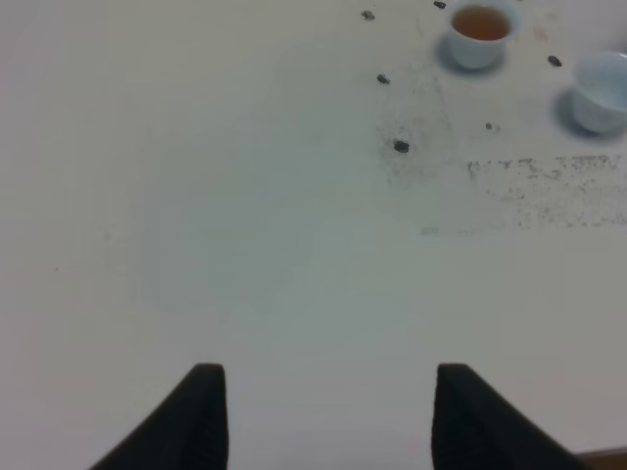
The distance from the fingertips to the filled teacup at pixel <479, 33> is 412 mm.
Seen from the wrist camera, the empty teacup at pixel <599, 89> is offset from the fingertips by 206 mm to the right.
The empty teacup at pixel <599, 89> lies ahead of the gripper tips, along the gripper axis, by 349 mm.
